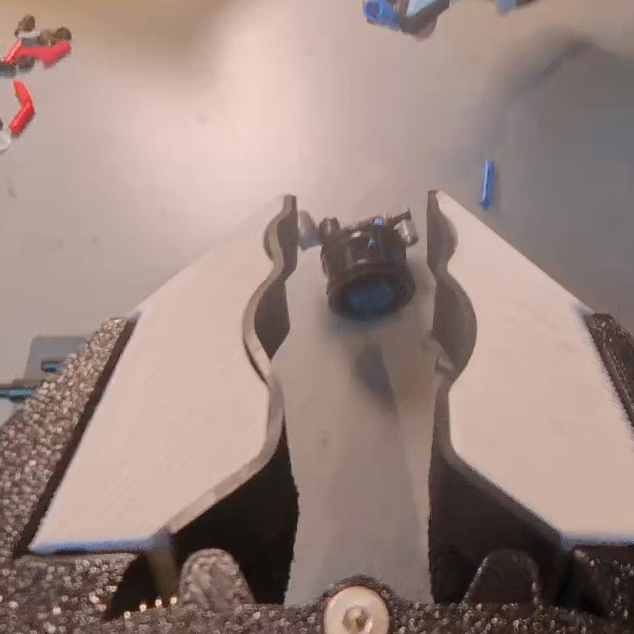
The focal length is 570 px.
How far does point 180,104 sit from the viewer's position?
10.59 inches

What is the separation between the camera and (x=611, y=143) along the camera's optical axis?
0.778 ft

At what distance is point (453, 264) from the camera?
106 millimetres

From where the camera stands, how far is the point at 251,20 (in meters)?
0.297

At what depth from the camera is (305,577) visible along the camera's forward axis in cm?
17.0

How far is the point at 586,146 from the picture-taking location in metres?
0.238

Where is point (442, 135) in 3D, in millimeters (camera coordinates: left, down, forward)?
(-57, -84, 248)

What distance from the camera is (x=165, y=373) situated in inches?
3.45

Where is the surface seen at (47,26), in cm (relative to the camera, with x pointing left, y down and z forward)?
(14.1, -15.6, 30.4)

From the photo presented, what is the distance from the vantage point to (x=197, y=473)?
0.074 metres

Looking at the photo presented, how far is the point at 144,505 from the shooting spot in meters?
0.071

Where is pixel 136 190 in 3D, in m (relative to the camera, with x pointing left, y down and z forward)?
(0.075, -0.055, 0.245)
